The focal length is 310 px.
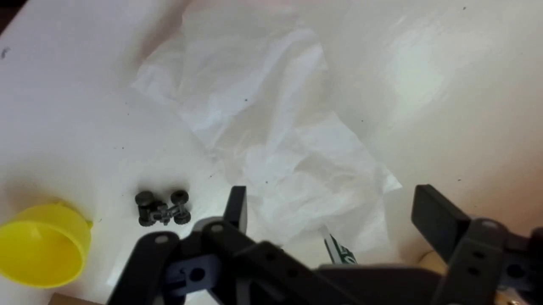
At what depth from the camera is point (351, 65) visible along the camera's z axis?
220 mm

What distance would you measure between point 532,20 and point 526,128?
0.092 meters

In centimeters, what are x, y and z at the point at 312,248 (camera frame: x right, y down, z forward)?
(3.6, 8.9, 29.5)

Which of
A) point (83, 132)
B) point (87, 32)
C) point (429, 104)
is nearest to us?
point (87, 32)

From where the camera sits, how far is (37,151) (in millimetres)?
217

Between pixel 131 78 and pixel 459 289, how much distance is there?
206mm

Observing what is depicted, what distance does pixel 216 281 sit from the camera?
11.6cm

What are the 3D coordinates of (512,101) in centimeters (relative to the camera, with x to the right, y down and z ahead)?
(19.3, -4.3, 25.3)

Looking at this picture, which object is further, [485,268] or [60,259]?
[60,259]

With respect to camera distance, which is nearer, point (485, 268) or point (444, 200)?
point (485, 268)

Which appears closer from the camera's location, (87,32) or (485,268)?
(485,268)

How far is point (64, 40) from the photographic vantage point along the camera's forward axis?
18.9 cm

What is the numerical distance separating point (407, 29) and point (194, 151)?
17.3cm

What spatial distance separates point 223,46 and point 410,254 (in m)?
0.270

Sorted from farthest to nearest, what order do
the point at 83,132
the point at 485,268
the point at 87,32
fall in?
the point at 83,132 > the point at 87,32 > the point at 485,268

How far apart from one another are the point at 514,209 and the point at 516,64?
154 mm

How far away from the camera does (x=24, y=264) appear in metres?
0.216

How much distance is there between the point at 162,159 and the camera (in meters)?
0.232

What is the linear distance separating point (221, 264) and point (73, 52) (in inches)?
6.68

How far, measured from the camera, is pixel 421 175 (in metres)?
0.274

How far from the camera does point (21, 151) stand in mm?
215

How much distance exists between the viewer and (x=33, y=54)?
190 millimetres

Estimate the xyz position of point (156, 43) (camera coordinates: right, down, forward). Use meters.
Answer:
(-0.074, -0.070, 0.196)
